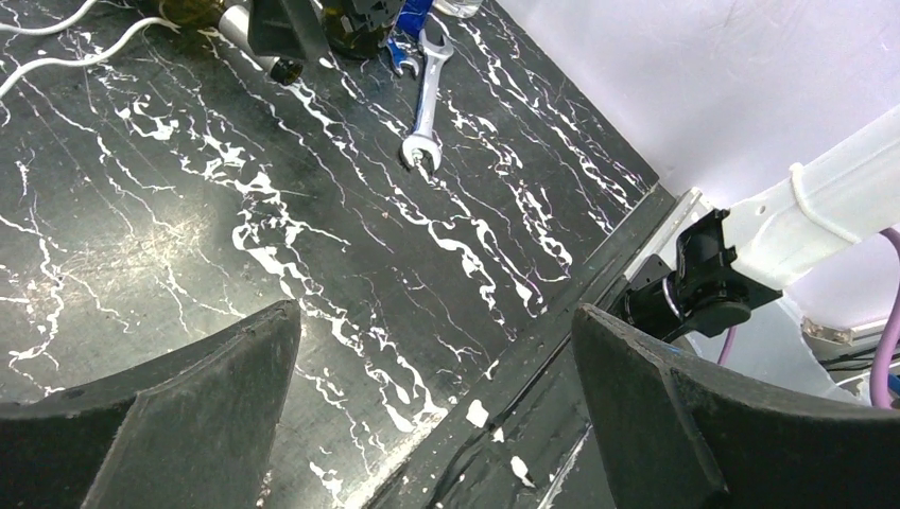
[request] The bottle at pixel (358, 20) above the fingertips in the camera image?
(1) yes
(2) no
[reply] 1
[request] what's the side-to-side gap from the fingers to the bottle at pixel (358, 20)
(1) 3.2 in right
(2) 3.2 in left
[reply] 2
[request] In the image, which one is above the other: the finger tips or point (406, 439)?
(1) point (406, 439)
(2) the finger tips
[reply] 2
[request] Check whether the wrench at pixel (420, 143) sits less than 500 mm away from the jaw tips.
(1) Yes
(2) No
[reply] 1
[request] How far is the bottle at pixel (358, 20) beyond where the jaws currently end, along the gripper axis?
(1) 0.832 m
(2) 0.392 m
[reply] 2
